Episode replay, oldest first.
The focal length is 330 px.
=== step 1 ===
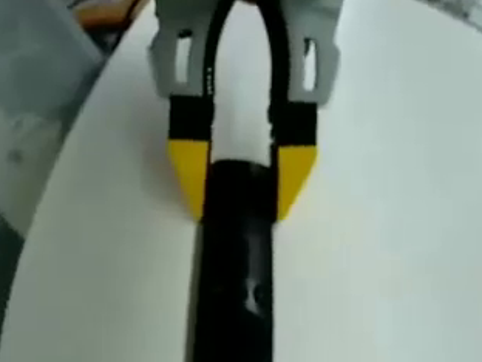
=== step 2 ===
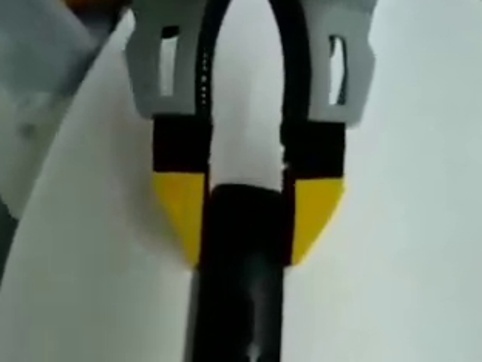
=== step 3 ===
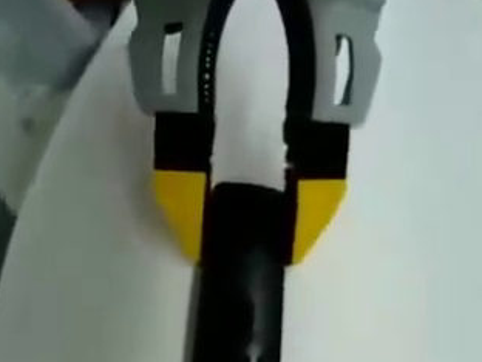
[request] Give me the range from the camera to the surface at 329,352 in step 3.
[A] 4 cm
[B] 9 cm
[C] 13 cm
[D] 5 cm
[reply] [C] 13 cm
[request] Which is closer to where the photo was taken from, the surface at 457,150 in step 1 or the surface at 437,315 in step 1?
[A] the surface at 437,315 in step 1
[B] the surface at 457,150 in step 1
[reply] [A] the surface at 437,315 in step 1
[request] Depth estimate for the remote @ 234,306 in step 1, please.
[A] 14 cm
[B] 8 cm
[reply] [A] 14 cm
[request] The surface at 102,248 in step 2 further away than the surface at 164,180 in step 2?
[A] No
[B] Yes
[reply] [B] Yes
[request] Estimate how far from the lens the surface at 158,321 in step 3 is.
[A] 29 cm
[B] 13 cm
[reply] [B] 13 cm
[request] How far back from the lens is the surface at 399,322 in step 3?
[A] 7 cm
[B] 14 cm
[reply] [B] 14 cm
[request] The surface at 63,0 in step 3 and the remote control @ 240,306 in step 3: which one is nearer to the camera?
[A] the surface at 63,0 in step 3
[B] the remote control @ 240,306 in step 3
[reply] [B] the remote control @ 240,306 in step 3
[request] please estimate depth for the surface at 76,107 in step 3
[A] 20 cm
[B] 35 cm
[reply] [A] 20 cm
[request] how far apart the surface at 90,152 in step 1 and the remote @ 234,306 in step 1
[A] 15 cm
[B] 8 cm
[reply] [A] 15 cm
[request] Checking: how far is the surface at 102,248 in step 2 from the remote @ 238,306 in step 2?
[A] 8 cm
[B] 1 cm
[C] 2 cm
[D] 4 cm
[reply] [A] 8 cm
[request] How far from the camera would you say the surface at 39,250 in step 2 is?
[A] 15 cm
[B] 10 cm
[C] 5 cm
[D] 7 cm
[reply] [A] 15 cm
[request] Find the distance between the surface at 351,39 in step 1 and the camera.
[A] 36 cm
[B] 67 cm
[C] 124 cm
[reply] [A] 36 cm
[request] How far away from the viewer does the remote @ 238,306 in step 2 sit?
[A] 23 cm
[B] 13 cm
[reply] [B] 13 cm
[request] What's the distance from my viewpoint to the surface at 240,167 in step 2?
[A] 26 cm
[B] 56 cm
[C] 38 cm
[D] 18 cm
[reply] [D] 18 cm
